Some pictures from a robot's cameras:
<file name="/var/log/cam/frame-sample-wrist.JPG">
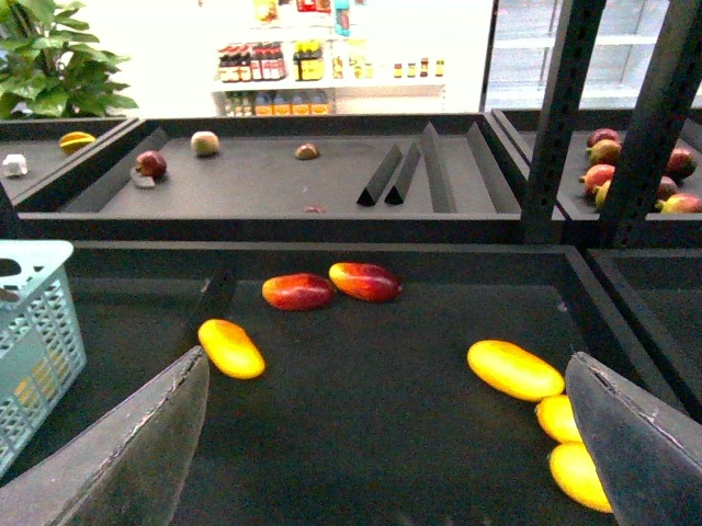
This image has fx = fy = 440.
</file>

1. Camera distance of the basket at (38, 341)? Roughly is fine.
About 546 millimeters from the camera.
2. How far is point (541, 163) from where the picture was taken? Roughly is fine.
About 723 millimeters from the camera.
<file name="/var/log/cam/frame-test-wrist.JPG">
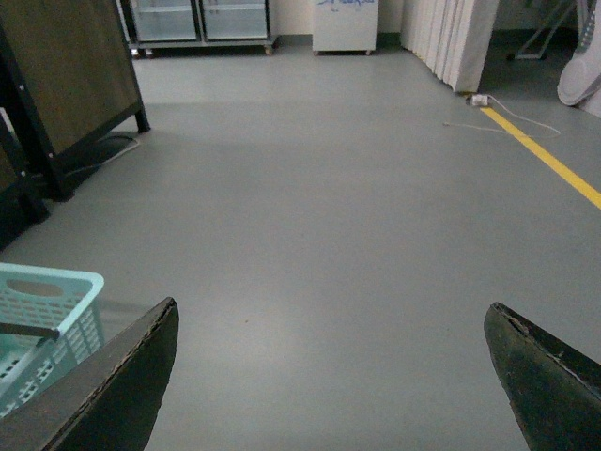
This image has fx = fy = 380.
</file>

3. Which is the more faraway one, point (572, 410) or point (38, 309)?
Point (38, 309) is further.
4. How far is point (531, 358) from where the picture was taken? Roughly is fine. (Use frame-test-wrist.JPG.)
Approximately 81 millimeters.
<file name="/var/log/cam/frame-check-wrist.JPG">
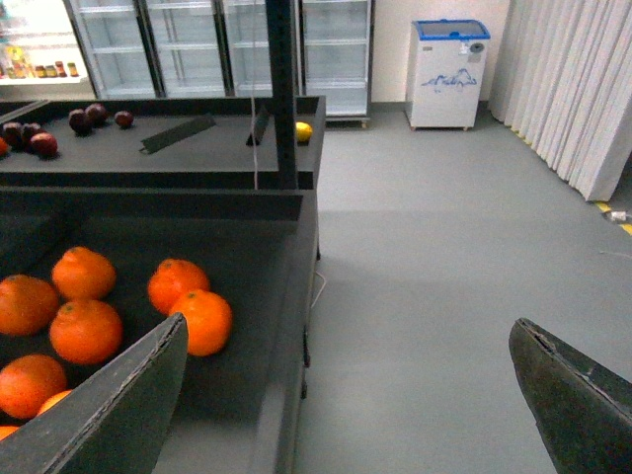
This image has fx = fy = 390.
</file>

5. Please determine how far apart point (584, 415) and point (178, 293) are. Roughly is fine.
It's about 605 millimeters.
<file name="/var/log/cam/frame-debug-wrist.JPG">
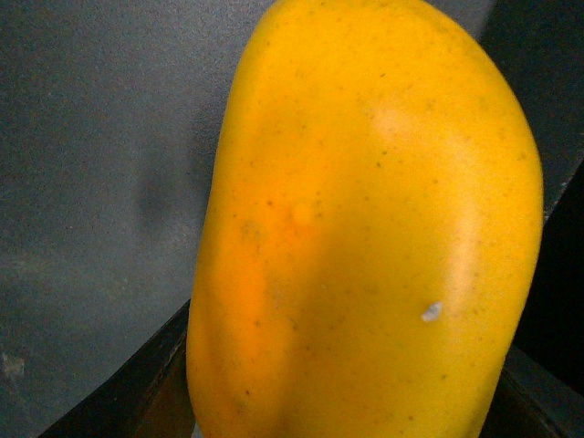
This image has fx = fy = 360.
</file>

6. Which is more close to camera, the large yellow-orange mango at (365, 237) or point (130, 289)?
The large yellow-orange mango at (365, 237), by the look of it.
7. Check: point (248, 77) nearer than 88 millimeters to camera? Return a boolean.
true
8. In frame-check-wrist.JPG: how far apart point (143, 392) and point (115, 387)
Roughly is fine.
About 8 millimeters apart.
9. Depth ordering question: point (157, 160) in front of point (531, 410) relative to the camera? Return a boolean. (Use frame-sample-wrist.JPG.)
false
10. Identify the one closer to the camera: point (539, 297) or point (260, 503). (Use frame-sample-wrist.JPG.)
Point (260, 503), it seems.
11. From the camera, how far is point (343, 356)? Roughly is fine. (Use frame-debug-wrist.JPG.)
The camera is 57 millimeters from point (343, 356).
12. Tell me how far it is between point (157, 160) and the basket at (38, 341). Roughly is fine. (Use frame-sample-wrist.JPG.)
Looks like 849 millimeters.
